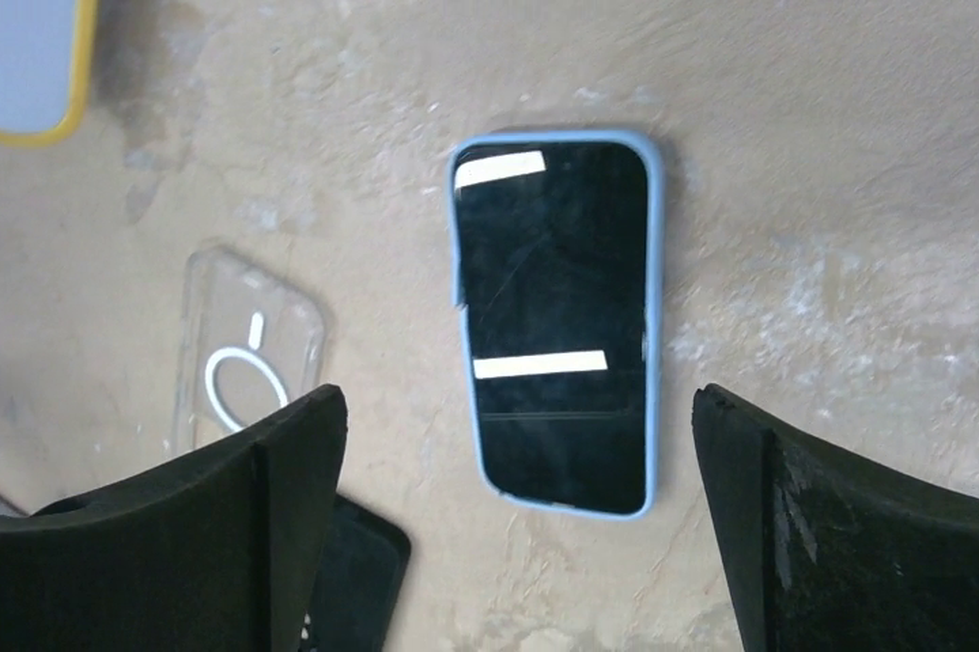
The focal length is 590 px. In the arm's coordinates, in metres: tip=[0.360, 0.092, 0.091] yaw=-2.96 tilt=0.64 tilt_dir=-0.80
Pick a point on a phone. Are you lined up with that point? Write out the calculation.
Phone: pixel (556, 190)
Spot straight below the gripper: (596, 313)
Error right in the image ≈ -0.016 m
Error up in the image ≈ 0.042 m
Image right, in the arm's axes = (cos(yaw), sin(yaw)) = (cos(-2.96), sin(-2.96)) = (-0.984, -0.181)
Image up, in the arm's axes = (-sin(yaw), cos(yaw)) = (0.181, -0.984)
Move = error right × image right + error up × image up = -0.016 × (-0.984, -0.181) + 0.042 × (0.181, -0.984) = (0.023, -0.038) m
Goal = tip + move = (0.360, 0.092) + (0.023, -0.038) = (0.383, 0.054) m
Length of the move = √(0.023² + (-0.038)²) = 0.044 m
Lined up (within 0.02 m)? 0.044 ≥ 0.02, so no
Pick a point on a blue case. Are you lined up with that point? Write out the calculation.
Blue case: pixel (632, 139)
Spot straight below the gripper: (596, 313)
Error right in the image ≈ 0.009 m
Error up in the image ≈ 0.058 m
Image right, in the arm's axes = (cos(yaw), sin(yaw)) = (cos(-2.96), sin(-2.96)) = (-0.984, -0.181)
Image up, in the arm's axes = (-sin(yaw), cos(yaw)) = (0.181, -0.984)
Move = error right × image right + error up × image up = 0.009 × (-0.984, -0.181) + 0.058 × (0.181, -0.984) = (0.002, -0.059) m
Goal = tip + move = (0.360, 0.092) + (0.002, -0.059) = (0.362, 0.033) m
Length of the move = √(0.002² + (-0.059)²) = 0.059 m
Lined up (within 0.02 m)? 0.059 ≥ 0.02, so no
